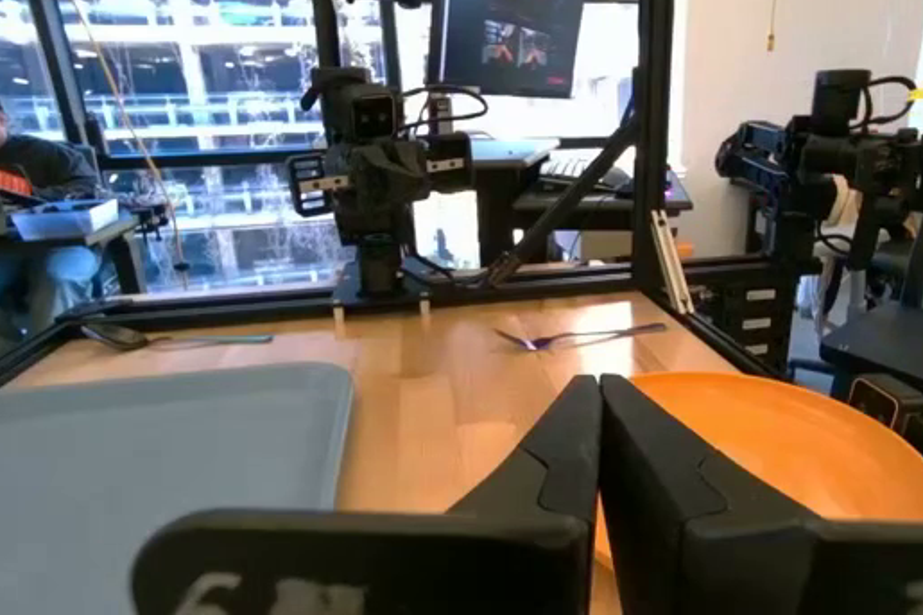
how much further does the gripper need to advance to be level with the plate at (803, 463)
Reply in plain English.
That'd be 240 mm.
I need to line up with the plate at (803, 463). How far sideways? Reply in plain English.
Roughly 172 mm right for the plate at (803, 463).
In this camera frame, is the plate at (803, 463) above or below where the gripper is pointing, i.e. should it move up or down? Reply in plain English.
I'd say down.
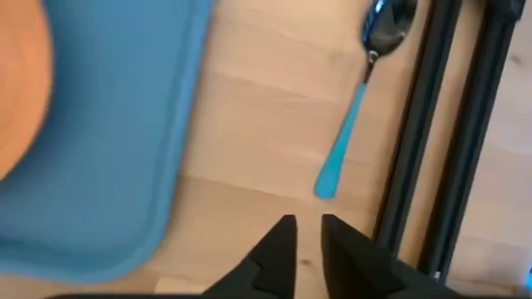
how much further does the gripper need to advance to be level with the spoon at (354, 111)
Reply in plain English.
That'd be 199 mm.
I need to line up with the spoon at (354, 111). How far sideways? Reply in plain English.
Roughly 56 mm right for the spoon at (354, 111).
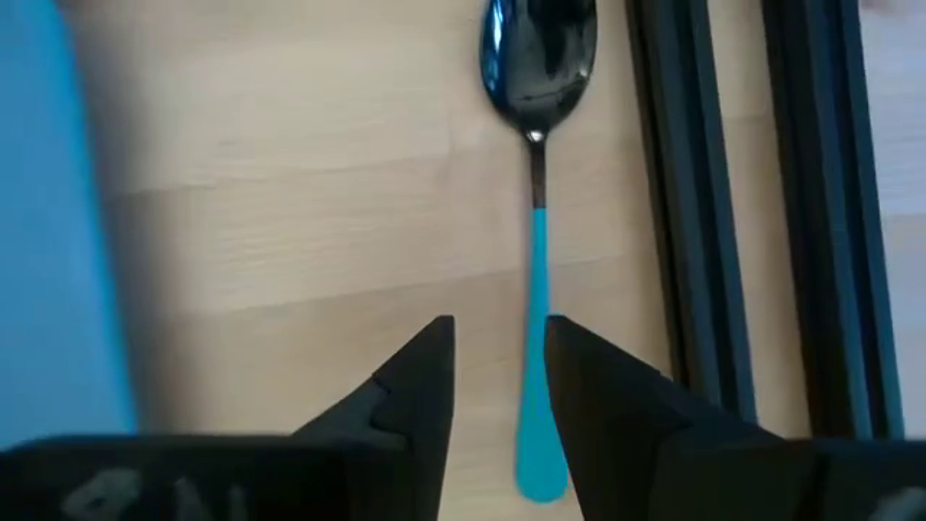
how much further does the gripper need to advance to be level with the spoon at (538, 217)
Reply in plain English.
That'd be 81 mm.
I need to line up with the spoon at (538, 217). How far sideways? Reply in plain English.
Roughly 19 mm right for the spoon at (538, 217).
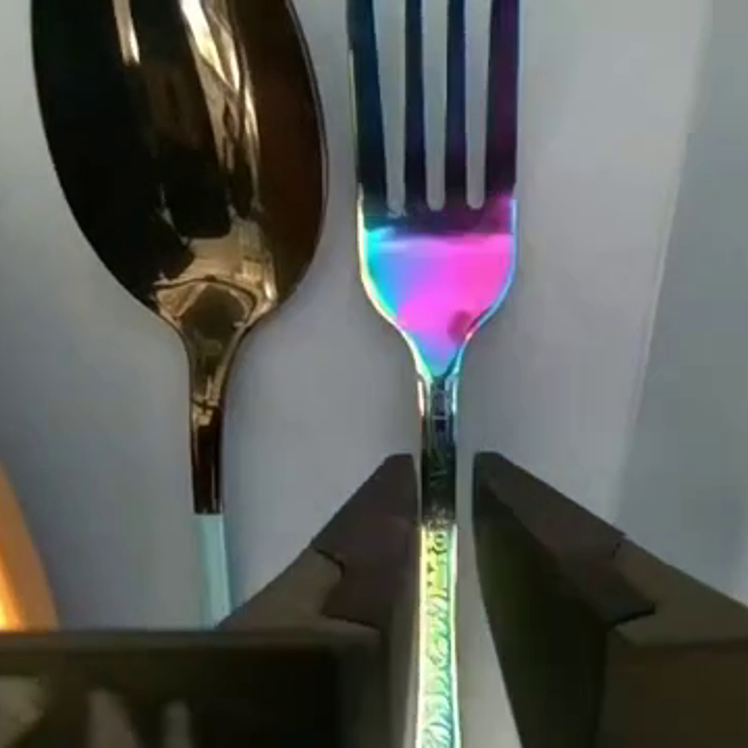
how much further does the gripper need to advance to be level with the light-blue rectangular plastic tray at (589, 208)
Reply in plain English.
That'd be 16 mm.
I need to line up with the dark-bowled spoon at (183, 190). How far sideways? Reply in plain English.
Roughly 40 mm left for the dark-bowled spoon at (183, 190).
